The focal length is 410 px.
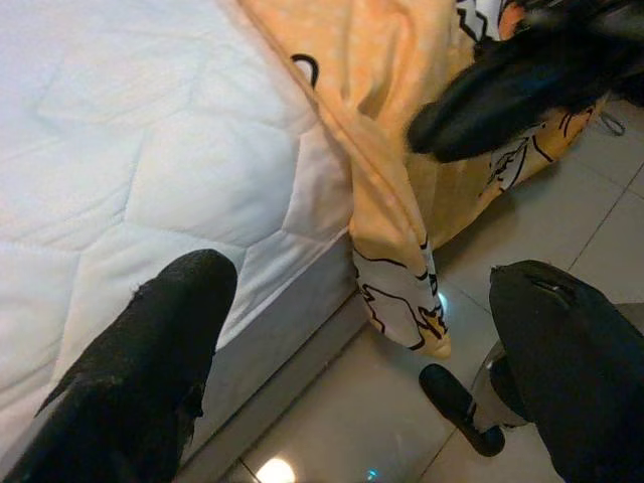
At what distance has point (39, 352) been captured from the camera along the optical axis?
260 mm

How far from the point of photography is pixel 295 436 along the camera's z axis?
2.573 ft

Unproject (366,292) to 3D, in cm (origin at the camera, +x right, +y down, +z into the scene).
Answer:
(4.8, 5.8, 49.3)

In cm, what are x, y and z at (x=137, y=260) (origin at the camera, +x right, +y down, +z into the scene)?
(-13.2, 1.1, 28.6)

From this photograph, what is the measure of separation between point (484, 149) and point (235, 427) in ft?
1.704

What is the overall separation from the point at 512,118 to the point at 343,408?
0.738 metres

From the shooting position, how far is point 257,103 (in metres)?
0.346

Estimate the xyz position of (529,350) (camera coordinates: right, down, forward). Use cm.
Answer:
(4.1, 2.1, 8.3)

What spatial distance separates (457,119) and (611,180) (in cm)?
109.6

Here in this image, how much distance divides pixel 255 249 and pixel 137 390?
27.0cm

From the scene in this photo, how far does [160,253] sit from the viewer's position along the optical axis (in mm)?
292

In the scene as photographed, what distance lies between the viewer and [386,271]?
0.418 meters

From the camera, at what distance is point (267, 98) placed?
349mm

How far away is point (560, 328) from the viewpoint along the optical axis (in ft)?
0.243

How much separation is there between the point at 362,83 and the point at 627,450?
0.320 m

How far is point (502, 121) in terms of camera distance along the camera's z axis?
6.82 inches

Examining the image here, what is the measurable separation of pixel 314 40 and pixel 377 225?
6.45 inches

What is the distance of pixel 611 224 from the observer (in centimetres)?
97.3

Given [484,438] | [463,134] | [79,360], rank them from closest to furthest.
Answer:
[79,360] < [463,134] < [484,438]

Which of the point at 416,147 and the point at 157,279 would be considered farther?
the point at 416,147

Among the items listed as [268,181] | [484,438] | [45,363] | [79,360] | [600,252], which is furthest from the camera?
[600,252]

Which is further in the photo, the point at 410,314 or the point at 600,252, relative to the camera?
the point at 600,252

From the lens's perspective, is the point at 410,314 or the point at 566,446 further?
the point at 410,314
